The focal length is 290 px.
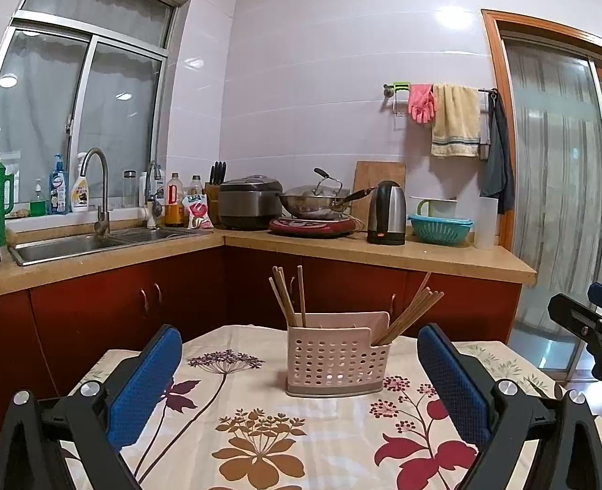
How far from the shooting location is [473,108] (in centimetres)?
104.1

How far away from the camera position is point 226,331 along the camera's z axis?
747 mm

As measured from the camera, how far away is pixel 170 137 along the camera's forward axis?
1442 millimetres

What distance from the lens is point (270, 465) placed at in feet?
1.011

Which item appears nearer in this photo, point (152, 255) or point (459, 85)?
point (152, 255)

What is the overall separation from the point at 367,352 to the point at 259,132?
153.1 cm

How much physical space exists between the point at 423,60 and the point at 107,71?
173.5 centimetres

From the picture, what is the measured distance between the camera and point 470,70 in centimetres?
106.4

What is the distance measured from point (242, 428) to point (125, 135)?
161.0 centimetres

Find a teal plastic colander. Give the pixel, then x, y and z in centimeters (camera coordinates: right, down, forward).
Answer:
(439,228), at (53.4, -6.5, 102.3)

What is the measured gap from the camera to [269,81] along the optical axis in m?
1.591

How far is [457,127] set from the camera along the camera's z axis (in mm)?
1067

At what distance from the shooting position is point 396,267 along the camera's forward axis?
83.2cm

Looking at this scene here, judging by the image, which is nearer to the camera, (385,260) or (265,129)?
(385,260)

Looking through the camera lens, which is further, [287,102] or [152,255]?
[287,102]

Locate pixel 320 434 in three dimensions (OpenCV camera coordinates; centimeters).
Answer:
(3.1, 29.3, 37.6)

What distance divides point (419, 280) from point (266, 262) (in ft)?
1.790

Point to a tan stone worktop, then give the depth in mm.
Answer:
[374,253], 864 mm

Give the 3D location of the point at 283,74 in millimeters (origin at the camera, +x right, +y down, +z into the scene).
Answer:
(-109, -1039, 1542)
